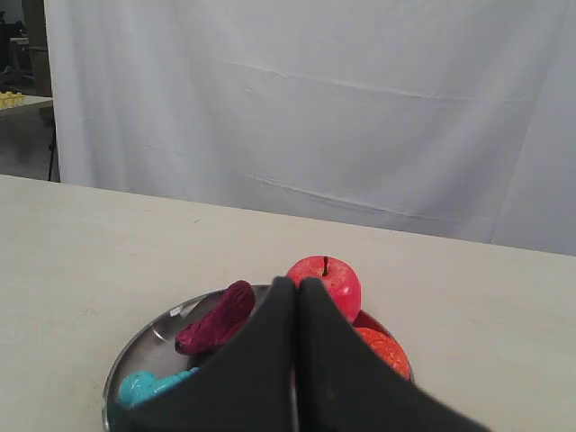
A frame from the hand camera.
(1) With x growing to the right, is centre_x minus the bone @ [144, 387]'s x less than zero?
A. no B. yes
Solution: A
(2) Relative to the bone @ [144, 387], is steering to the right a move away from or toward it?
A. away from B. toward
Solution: A
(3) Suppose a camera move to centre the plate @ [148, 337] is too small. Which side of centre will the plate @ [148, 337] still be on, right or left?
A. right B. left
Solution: B
